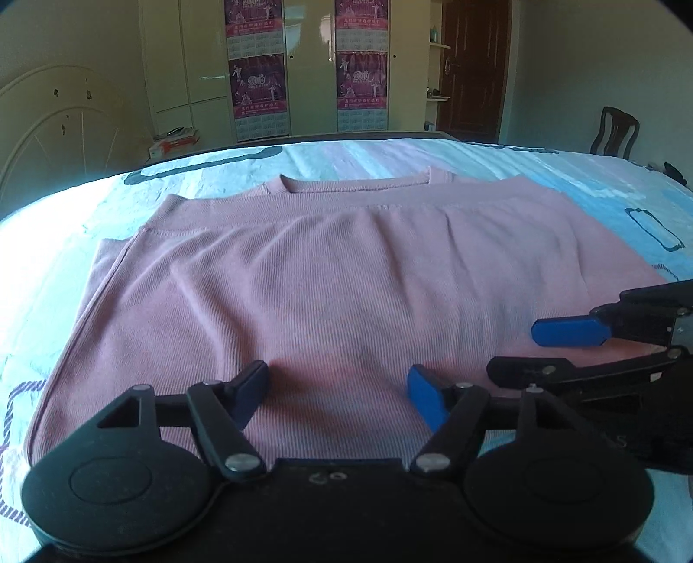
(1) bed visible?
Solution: Yes
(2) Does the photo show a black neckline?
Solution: No
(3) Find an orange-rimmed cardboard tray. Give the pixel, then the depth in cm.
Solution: I don't see the orange-rimmed cardboard tray anywhere in the frame.
